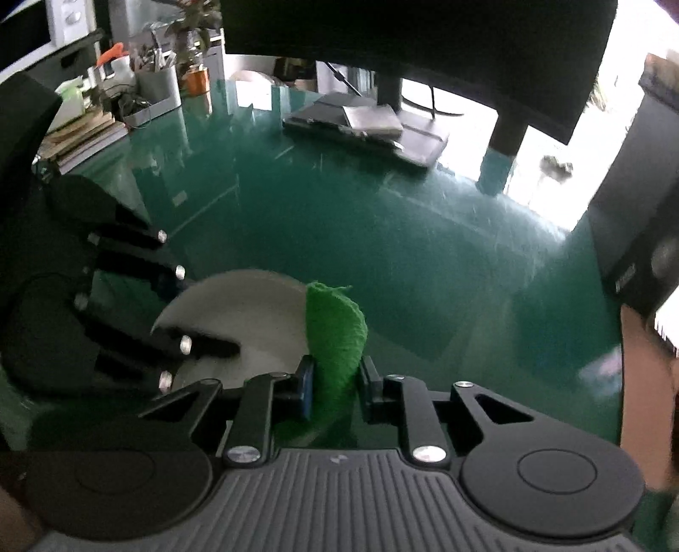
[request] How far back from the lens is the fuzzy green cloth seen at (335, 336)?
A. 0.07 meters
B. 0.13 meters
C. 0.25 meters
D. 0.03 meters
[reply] B. 0.13 meters
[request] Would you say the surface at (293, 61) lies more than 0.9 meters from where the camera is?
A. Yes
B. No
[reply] A. Yes
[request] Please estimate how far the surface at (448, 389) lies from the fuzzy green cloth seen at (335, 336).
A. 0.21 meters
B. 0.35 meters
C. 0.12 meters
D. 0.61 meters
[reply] C. 0.12 meters
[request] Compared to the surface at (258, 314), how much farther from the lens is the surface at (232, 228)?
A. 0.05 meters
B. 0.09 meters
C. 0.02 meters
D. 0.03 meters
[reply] B. 0.09 meters
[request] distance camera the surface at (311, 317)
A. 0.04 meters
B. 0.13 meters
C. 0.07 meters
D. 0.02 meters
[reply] B. 0.13 meters
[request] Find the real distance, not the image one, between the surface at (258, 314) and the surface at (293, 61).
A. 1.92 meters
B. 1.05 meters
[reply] A. 1.92 meters
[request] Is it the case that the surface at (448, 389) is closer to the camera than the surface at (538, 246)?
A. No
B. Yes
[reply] B. Yes
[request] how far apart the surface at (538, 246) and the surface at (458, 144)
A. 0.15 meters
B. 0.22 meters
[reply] B. 0.22 meters
